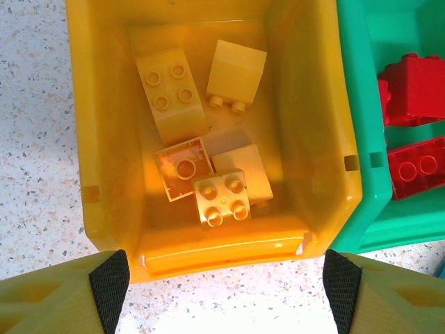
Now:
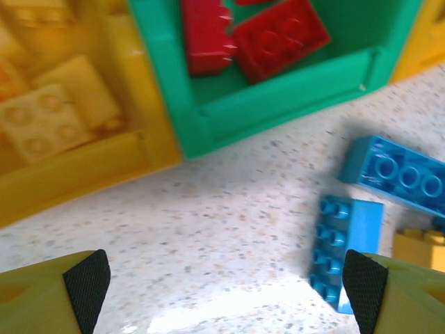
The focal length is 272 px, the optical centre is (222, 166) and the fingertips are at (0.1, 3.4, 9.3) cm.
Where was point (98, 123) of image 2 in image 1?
[256, 202]
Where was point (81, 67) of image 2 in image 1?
[252, 154]
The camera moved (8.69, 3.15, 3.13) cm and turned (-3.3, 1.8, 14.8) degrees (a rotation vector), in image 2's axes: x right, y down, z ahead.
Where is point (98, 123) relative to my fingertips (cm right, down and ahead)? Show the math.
Same point in image 1: (256, 202)
Lens distortion: small
Without the rotation = (256, 202) rotated by (3.3, -1.8, -14.8) degrees = (253, 178)
Disparity in x = 253 - 98 = 155 px
Pixels from centre = 253 - 222 = 31 px
Depth = (focal length * move right - pixels from centre * move ahead) / disparity = (272 * 8.69 - 31 * 3.13) / 155 = (2363.68 - 97.03) / 155 = 2266.65 / 155 = 14.6 cm
Right of the camera = (x - centre x) * depth / focal length = (98 - 222) * 14.6 / 272 = -6.7 cm
Down from the camera = (y - centre y) * depth / focal length = (123 - 166) * 14.6 / 272 = -2.3 cm
From the fingertips = (right, down, depth) - fingertips = (-6.7, -2.3, 14.6) - (0.1, 3.4, 9.3) = (-6.8, -5.7, 5.3) cm
Is that point where the fingertips would close? no
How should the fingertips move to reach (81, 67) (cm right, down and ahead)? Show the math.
Same point in image 1: (252, 154)
Lens distortion: small
Without the rotation = (252, 154) rotated by (3.3, -1.8, -14.8) degrees = (238, 132)
Disparity in x = 238 - 81 = 157 px
Pixels from centre = 238 - 222 = 16 px
Depth = (focal length * move right - pixels from centre * move ahead) / disparity = (272 * 8.69 - 16 * 3.13) / 157 = (2363.68 - 50.08) / 157 = 2313.6 / 157 = 14.7 cm
Right of the camera: about -7.8 cm
Down from the camera: about -5.4 cm
From the fingertips = (right, down, depth) - fingertips = (-7.8, -5.4, 14.7) - (0.1, 3.4, 9.3) = (-7.9, -8.8, 5.4) cm
Is that point where the fingertips would close? no
